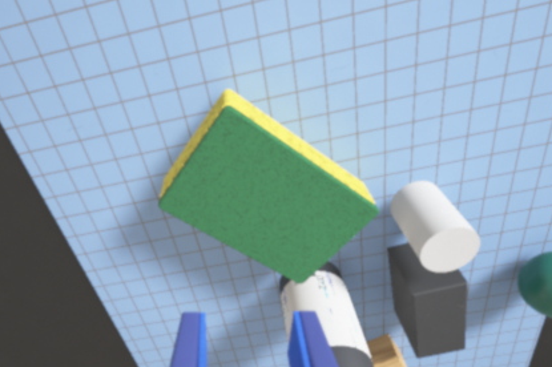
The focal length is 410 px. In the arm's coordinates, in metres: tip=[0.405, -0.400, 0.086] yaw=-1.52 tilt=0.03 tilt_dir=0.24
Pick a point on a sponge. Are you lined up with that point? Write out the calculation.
Sponge: pixel (265, 190)
Going straight down, the gripper lands at: (237, 183)
Gap right in the picture ≈ 0.017 m
Gap up in the picture ≈ -0.005 m
Picture right, in the arm's axes = (cos(yaw), sin(yaw)) = (cos(-1.52), sin(-1.52)) = (0.051, -0.999)
Picture up, in the arm's axes = (-sin(yaw), cos(yaw)) = (0.999, 0.051)
Move = gap right × picture right + gap up × picture up = 0.017 × (0.051, -0.999) + (-0.005) × (0.999, 0.051) = (-0.004, -0.017) m
New position = tip + move = (0.405, -0.400) + (-0.004, -0.017) = (0.401, -0.417) m
Length of the move = √((-0.004)² + (-0.017)²) = 0.017 m
Lined up (within 0.02 m)? 0.017 < 0.02, so yes
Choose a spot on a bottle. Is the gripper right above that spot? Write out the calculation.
Bottle: pixel (341, 338)
Going straight down, the gripper lands at: (237, 183)
Gap right in the picture ≈ 0.064 m
Gap up in the picture ≈ -0.084 m
Picture right, in the arm's axes = (cos(yaw), sin(yaw)) = (cos(-1.52), sin(-1.52)) = (0.051, -0.999)
Picture up, in the arm's axes = (-sin(yaw), cos(yaw)) = (0.999, 0.051)
Move = gap right × picture right + gap up × picture up = 0.064 × (0.051, -0.999) + (-0.084) × (0.999, 0.051) = (-0.081, -0.068) m
New position = tip + move = (0.405, -0.400) + (-0.081, -0.068) = (0.324, -0.468) m
Length of the move = √((-0.081)² + (-0.068)²) = 0.106 m
Lined up (within 0.02 m)? 0.106 ≥ 0.02, so no
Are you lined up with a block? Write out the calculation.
Block: pixel (427, 303)
Going straight down, the gripper lands at: (237, 183)
Gap right in the picture ≈ 0.126 m
Gap up in the picture ≈ -0.082 m
Picture right, in the arm's axes = (cos(yaw), sin(yaw)) = (cos(-1.52), sin(-1.52)) = (0.051, -0.999)
Picture up, in the arm's axes = (-sin(yaw), cos(yaw)) = (0.999, 0.051)
Move = gap right × picture right + gap up × picture up = 0.126 × (0.051, -0.999) + (-0.082) × (0.999, 0.051) = (-0.075, -0.130) m
New position = tip + move = (0.405, -0.400) + (-0.075, -0.130) = (0.330, -0.530) m
Length of the move = √((-0.075)² + (-0.130)²) = 0.150 m
Lined up (within 0.02 m)? 0.150 ≥ 0.02, so no
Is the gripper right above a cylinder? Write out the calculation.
Cylinder: pixel (434, 228)
Going straight down, the gripper lands at: (237, 183)
Gap right in the picture ≈ 0.114 m
Gap up in the picture ≈ -0.022 m
Picture right, in the arm's axes = (cos(yaw), sin(yaw)) = (cos(-1.52), sin(-1.52)) = (0.051, -0.999)
Picture up, in the arm's axes = (-sin(yaw), cos(yaw)) = (0.999, 0.051)
Move = gap right × picture right + gap up × picture up = 0.114 × (0.051, -0.999) + (-0.022) × (0.999, 0.051) = (-0.016, -0.115) m
New position = tip + move = (0.405, -0.400) + (-0.016, -0.115) = (0.389, -0.515) m
Length of the move = √((-0.016)² + (-0.115)²) = 0.116 m
Lined up (within 0.02 m)? 0.116 ≥ 0.02, so no
